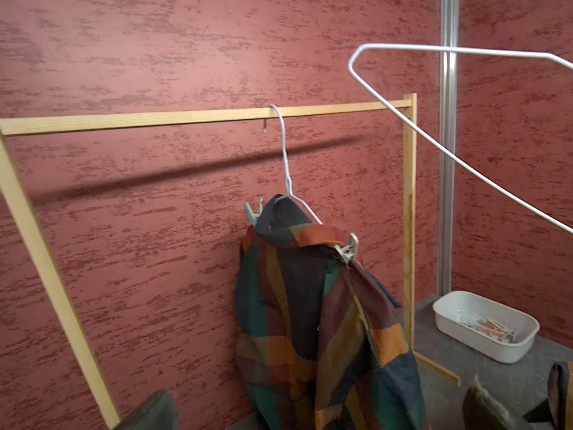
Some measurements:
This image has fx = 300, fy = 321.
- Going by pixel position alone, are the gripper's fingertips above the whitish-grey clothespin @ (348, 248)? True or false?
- False
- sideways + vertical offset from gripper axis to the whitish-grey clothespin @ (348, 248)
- 0.03 m right; 0.07 m down
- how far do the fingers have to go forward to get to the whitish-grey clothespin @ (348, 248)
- Around 0.22 m
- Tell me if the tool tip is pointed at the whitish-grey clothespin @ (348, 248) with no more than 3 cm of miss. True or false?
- False
